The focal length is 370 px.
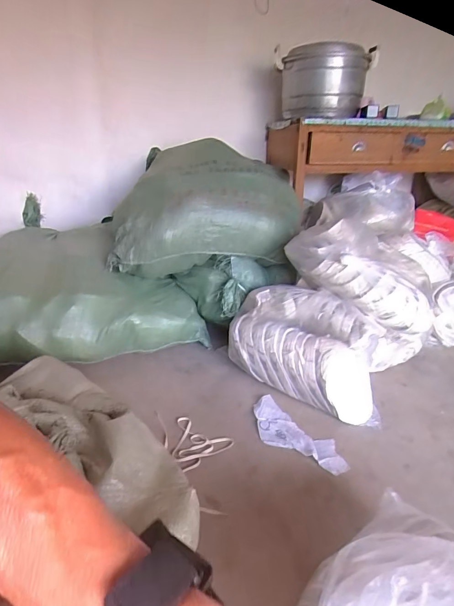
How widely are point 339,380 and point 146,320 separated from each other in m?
0.649

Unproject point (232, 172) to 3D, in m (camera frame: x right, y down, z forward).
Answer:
(0.020, -0.486, 1.373)

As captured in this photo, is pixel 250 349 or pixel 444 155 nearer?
pixel 250 349

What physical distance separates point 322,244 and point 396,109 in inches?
32.38

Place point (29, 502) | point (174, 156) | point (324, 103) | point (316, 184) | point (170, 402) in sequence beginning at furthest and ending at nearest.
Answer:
point (316, 184)
point (174, 156)
point (324, 103)
point (170, 402)
point (29, 502)

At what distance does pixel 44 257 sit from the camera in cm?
161.0

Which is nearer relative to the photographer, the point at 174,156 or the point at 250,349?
the point at 250,349

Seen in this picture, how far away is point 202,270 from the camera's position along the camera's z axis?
1.372 m

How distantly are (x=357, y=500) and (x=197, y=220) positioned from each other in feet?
3.100

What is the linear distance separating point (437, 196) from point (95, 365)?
1855 millimetres

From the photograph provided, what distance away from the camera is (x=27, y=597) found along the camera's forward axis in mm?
149

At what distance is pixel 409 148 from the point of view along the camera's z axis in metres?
1.532

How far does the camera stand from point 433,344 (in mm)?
1357

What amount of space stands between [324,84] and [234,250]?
2.544ft

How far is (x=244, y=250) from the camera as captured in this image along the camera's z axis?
134.1 centimetres

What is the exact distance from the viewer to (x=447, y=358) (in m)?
1.309

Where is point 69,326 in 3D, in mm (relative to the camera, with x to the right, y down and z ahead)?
(-496, 74, 1157)

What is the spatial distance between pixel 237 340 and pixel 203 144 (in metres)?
0.857

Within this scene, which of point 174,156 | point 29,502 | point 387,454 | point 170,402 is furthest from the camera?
point 174,156

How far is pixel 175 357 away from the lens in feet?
4.372

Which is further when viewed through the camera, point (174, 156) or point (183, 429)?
point (174, 156)

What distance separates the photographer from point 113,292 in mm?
1264

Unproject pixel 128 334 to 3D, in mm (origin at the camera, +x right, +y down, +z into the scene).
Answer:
(-327, 104, 1214)
